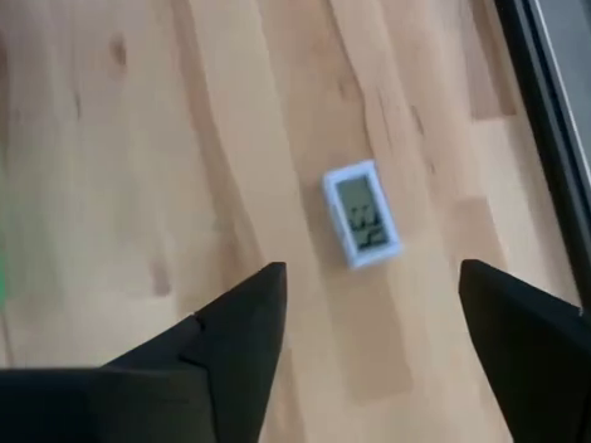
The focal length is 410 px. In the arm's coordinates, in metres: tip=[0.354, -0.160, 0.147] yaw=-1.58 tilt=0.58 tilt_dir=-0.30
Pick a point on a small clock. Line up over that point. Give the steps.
Small clock: at (362, 213)
Going straight down, the gripper lands at: (316, 290)
Offset right in the picture ≈ 0.028 m
Offset up in the picture ≈ 0.047 m
Picture right, in the arm's axes = (cos(yaw), sin(yaw)) = (cos(-1.58), sin(-1.58)) = (-0.009, -1.000)
Picture up, in the arm's axes = (-sin(yaw), cos(yaw)) = (1.000, -0.009)
Move = offset right × picture right + offset up × picture up = 0.028 × (-0.009, -1.000) + 0.047 × (1.000, -0.009) = (0.047, -0.028) m
Goal = tip + move = (0.354, -0.160) + (0.047, -0.028) = (0.401, -0.188) m
Length of the move = √(0.047² + (-0.028)²) = 0.055 m
Lined up already (within 0.02 m)? 0.055 ≥ 0.02, so no
